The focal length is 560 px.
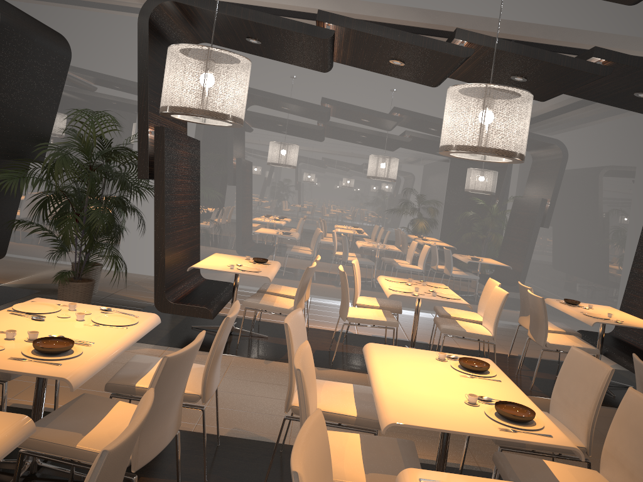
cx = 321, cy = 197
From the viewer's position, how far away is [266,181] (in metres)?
7.99

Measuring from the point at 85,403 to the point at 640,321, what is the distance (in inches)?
203

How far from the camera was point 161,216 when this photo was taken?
5012 millimetres

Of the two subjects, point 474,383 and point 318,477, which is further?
point 474,383

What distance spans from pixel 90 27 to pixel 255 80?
2.50 meters

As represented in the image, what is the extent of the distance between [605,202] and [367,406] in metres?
6.36

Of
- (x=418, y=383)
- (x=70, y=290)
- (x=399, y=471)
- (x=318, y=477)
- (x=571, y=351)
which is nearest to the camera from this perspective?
(x=318, y=477)

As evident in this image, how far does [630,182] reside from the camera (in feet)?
26.1

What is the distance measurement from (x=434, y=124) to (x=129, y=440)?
7.03 meters

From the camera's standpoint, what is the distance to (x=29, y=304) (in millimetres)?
3122

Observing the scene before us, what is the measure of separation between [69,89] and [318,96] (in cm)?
359

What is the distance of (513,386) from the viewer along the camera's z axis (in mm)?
2821

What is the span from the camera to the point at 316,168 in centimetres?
798

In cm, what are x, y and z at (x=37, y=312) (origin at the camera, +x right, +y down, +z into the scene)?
(-151, 62, 296)

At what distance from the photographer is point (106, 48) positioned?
799 centimetres

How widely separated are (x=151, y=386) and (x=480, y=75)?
4921mm

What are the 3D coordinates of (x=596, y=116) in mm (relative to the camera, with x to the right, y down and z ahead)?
(3931, -1158, 7943)

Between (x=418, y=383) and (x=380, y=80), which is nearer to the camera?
(x=418, y=383)

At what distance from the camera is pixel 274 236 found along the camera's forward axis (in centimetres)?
800

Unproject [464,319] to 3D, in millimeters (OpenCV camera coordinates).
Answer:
(1491, 1272, 5794)

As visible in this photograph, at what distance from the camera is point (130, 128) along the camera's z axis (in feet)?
26.2

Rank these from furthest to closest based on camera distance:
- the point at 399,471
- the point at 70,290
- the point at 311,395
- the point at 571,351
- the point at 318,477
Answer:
the point at 70,290, the point at 571,351, the point at 311,395, the point at 399,471, the point at 318,477

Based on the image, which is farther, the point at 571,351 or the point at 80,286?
the point at 80,286
